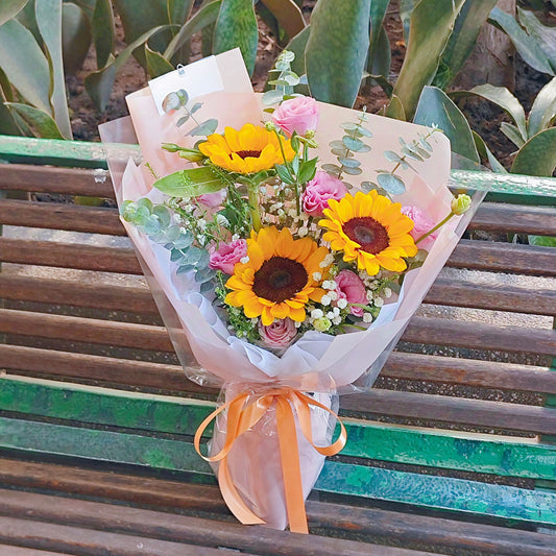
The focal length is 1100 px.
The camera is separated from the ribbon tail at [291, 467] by 118.6 centimeters.
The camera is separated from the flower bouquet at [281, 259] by 107.9 centimeters.
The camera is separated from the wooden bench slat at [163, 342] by 134.1 centimeters.
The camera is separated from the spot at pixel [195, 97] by 114.3 centimeters.
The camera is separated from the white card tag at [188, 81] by 114.2 centimeters.
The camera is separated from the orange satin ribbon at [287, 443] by 117.7 centimeters.
